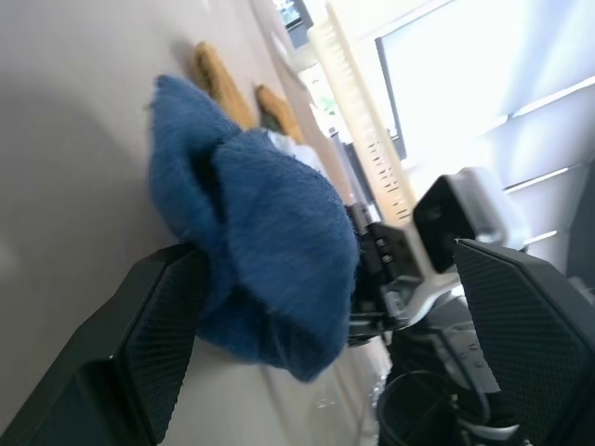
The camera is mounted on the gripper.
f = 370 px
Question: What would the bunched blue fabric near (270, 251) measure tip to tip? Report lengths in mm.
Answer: 87

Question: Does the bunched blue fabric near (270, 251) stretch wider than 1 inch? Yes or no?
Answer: yes

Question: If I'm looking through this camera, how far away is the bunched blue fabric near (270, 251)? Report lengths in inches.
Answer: 3.5

